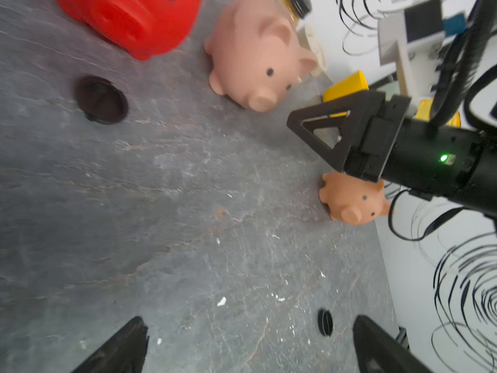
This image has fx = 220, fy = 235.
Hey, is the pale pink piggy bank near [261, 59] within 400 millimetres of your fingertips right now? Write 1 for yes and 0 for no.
1
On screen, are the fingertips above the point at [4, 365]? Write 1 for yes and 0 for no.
1.
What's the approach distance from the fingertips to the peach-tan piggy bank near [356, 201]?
273 millimetres.
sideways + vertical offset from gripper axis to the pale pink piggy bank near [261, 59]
13 millimetres to the right and 99 millimetres up.
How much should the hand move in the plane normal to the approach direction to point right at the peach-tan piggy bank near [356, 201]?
185 millimetres to the right and 97 millimetres down.
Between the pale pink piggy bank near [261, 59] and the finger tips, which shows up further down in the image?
The finger tips.
